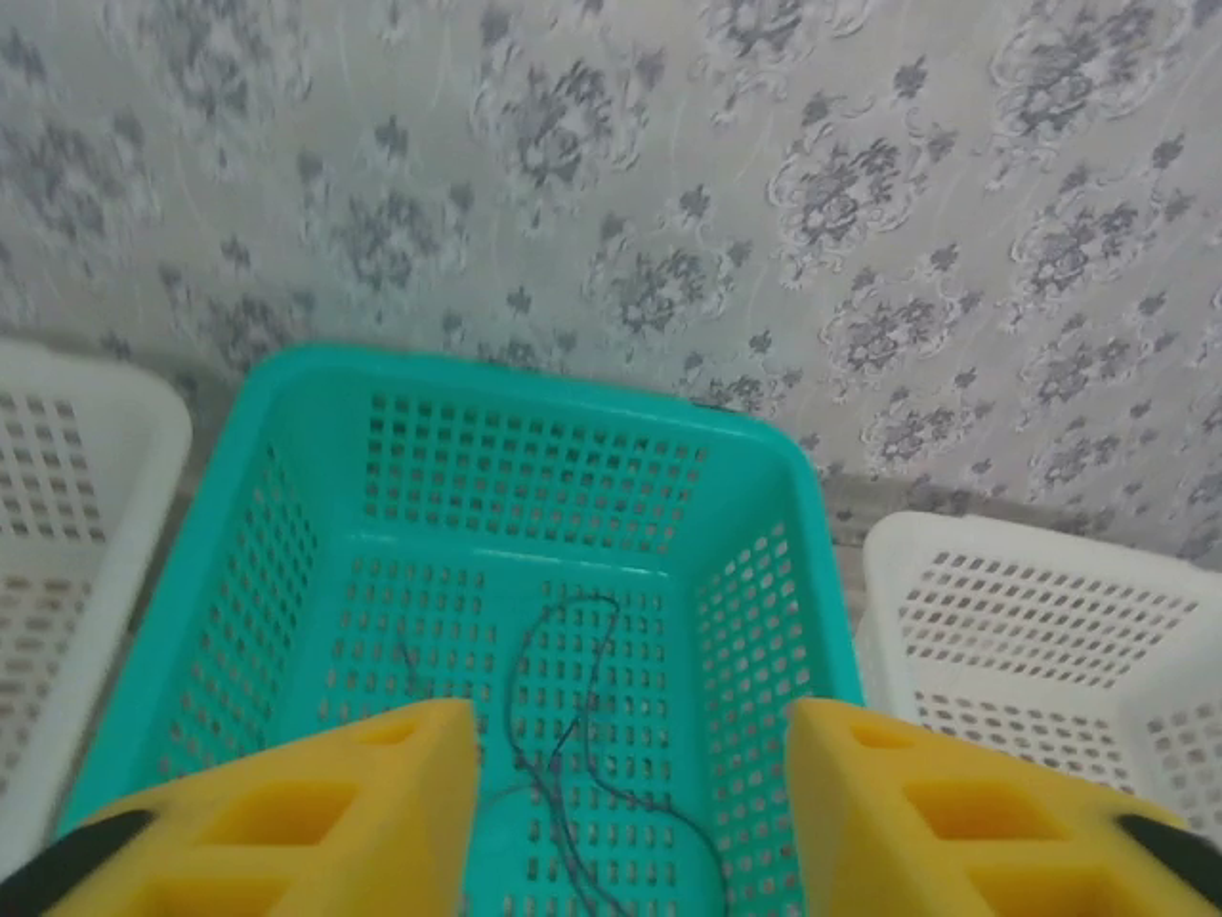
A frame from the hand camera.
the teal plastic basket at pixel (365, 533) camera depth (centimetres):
39.1
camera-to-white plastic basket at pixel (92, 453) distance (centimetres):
31.0
